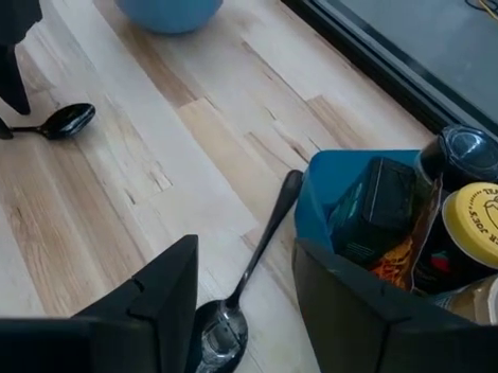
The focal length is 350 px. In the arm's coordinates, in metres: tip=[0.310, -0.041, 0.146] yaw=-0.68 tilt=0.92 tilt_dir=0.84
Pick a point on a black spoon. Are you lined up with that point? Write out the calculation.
Black spoon: pixel (218, 342)
Where the gripper would land if lowered straight down: (215, 332)
Error right in the picture ≈ 0.002 m
Error up in the picture ≈ -0.006 m
Picture right, in the arm's axes = (cos(yaw), sin(yaw)) = (cos(-0.68), sin(-0.68)) = (0.778, -0.629)
Picture up, in the arm's axes = (-sin(yaw), cos(yaw)) = (0.629, 0.778)
Move = error right · picture right + error up · picture up = 0.002 · (0.778, -0.629) + (-0.006) · (0.629, 0.778) = (-0.002, -0.006) m
New position = tip + move = (0.310, -0.041) + (-0.002, -0.006) = (0.308, -0.047) m
Distance to move = √((-0.002)² + (-0.006)²) = 0.006 m
Lined up (within 0.02 m)? 0.006 < 0.02, so yes
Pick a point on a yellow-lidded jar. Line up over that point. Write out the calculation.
Yellow-lidded jar: pixel (486, 237)
Where the gripper would land if lowered straight down: (215, 332)
Error right in the picture ≈ 0.138 m
Error up in the picture ≈ 0.034 m
Picture right, in the arm's axes = (cos(yaw), sin(yaw)) = (cos(-0.68), sin(-0.68)) = (0.778, -0.629)
Picture up, in the arm's axes = (-sin(yaw), cos(yaw)) = (0.629, 0.778)
Move = error right · picture right + error up · picture up = 0.138 · (0.778, -0.629) + 0.034 · (0.629, 0.778) = (0.129, -0.060) m
New position = tip + move = (0.310, -0.041) + (0.129, -0.060) = (0.439, -0.101) m
Distance to move = √(0.129² + (-0.060)²) = 0.142 m
Lined up before moving (within 0.02 m)? 0.142 ≥ 0.02, so no
